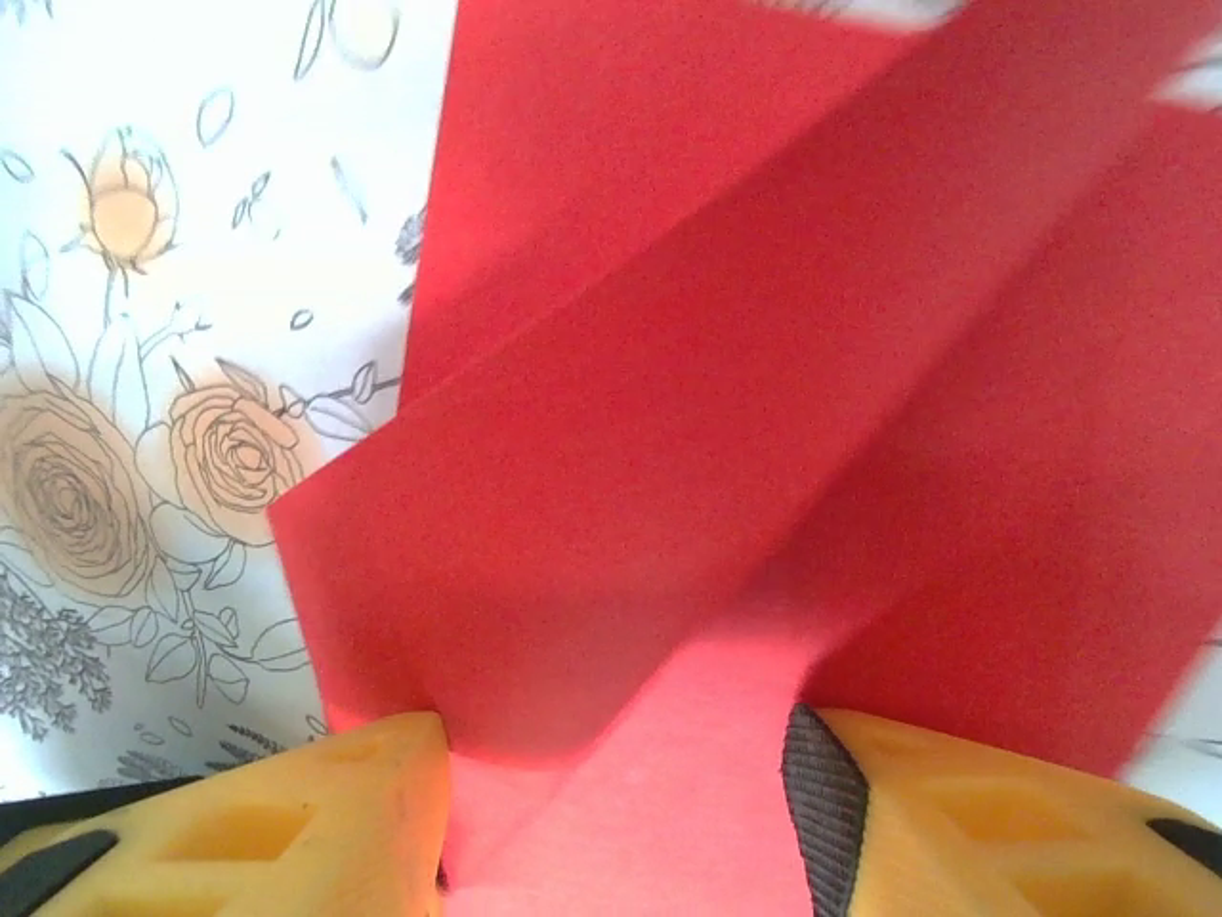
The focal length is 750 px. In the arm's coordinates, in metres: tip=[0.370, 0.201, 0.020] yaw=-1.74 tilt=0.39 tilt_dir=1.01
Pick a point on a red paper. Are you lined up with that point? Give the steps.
Red paper: at (506, 558)
Spot straight below the gripper: (637, 721)
Error right in the picture ≈ -0.015 m
Error up in the picture ≈ 0.023 m
Picture right, in the arm's axes = (cos(yaw), sin(yaw)) = (cos(-1.74), sin(-1.74)) = (-0.168, -0.986)
Picture up, in the arm's axes = (-sin(yaw), cos(yaw)) = (0.986, -0.168)
Move = error right × picture right + error up × picture up = -0.015 × (-0.168, -0.986) + 0.023 × (0.986, -0.168) = (0.025, 0.011) m
Goal = tip + move = (0.370, 0.201) + (0.025, 0.011) = (0.395, 0.212) m
Length of the move = √(0.025² + 0.011²) = 0.027 m
Lined up (within 0.02 m)? 0.027 ≥ 0.02, so no
